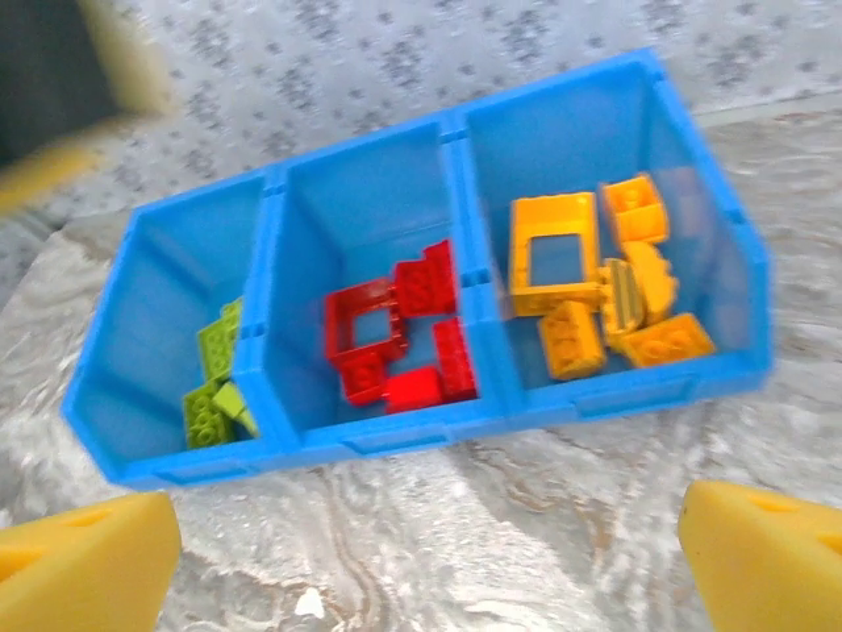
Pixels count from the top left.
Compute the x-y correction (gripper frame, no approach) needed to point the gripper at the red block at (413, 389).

0.7 cm to the left, 13.3 cm down.

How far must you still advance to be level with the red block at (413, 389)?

24.4 cm.

